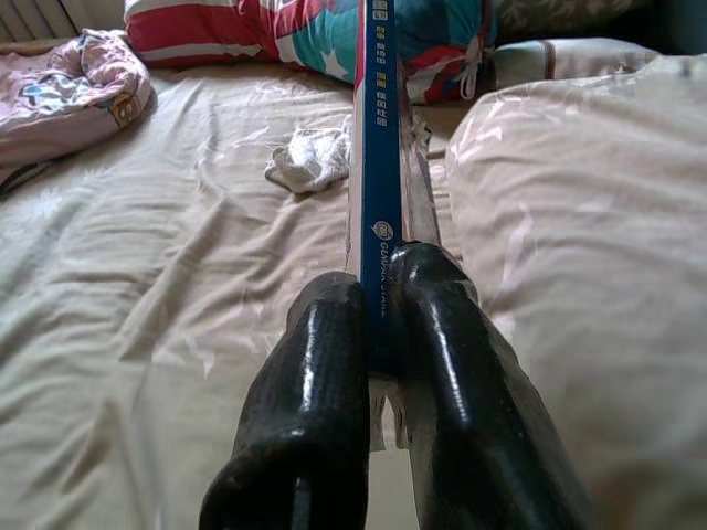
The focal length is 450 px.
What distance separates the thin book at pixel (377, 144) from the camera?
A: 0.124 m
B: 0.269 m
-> A
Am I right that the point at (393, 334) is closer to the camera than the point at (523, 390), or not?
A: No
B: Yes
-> A
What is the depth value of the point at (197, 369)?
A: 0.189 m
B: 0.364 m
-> B
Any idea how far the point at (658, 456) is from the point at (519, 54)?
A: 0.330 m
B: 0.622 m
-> B
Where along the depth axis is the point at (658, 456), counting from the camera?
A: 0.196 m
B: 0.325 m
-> A
